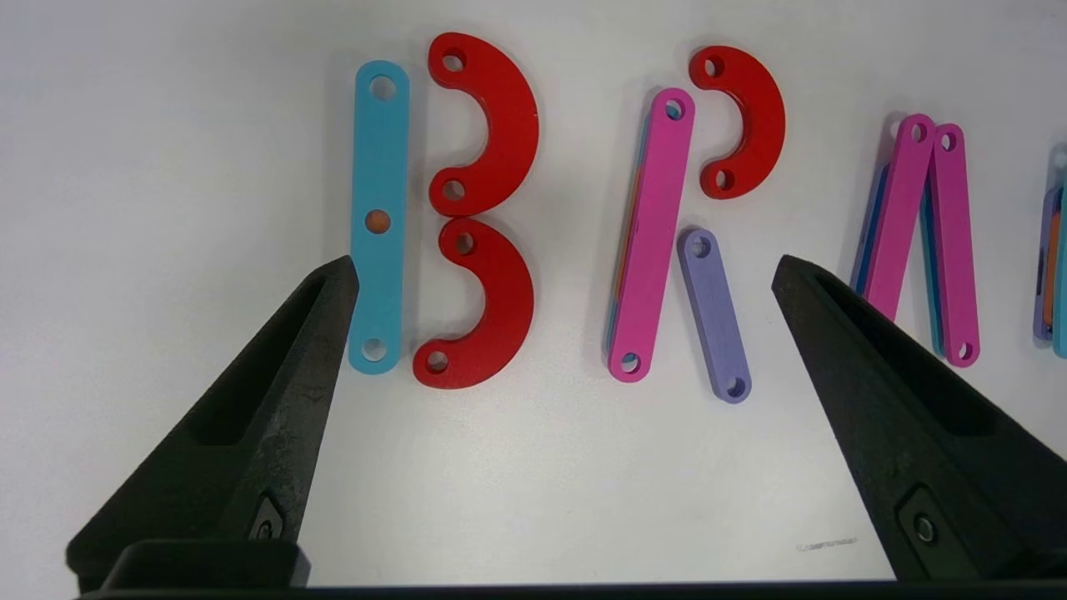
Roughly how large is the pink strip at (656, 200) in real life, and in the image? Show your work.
Real size ≈ 13.1 cm
Edges: (627, 381), (675, 88)
Apparent size = √((675 - 627)² + (381 - 88)²) = 297 px
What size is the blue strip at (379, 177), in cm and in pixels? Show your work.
Real size ≈ 12.0 cm
Edges: (373, 373), (383, 61)
Apparent size = √((383 - 373)² + (373 - 61)²) = 312 px
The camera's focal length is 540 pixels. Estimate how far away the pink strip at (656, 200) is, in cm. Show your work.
Depth = focal length × real size / apparent size = 540 × 13.1 / 297 = 23.8 cm
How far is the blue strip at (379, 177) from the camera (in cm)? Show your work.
Depth = focal length × real size / apparent size = 540 × 12.0 / 312 = 20.8 cm
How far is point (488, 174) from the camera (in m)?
0.220
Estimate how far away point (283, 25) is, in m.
0.204
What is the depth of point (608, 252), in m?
0.244
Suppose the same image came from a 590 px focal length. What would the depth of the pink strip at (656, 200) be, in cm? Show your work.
Depth = focal length × real size / apparent size = 590 × 13.1 / 297 = 26.0 cm
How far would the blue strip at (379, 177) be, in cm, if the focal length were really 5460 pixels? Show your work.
Depth = focal length × real size / apparent size = 5460 × 12.0 / 312 = 210.0 cm
